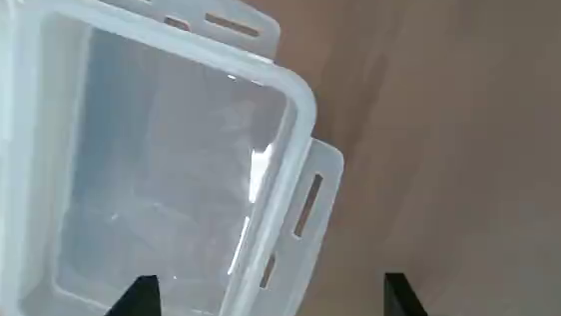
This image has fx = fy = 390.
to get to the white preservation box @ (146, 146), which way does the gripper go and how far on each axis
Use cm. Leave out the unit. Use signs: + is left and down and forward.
[12.0, -3.0, 17.6]

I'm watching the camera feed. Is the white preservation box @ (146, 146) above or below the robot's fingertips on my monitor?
above

